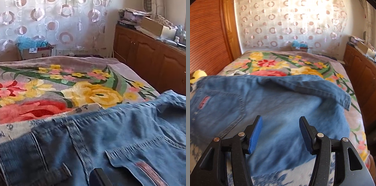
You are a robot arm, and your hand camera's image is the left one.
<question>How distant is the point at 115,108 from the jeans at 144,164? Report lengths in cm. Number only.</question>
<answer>8.3</answer>
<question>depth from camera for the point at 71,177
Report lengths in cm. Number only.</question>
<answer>14.4</answer>
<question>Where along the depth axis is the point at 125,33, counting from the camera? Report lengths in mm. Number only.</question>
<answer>2047</answer>
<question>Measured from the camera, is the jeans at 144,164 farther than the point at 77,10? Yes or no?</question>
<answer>No</answer>
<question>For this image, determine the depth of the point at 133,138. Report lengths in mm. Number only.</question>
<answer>230</answer>
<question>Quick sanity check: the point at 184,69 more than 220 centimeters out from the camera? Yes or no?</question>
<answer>No</answer>
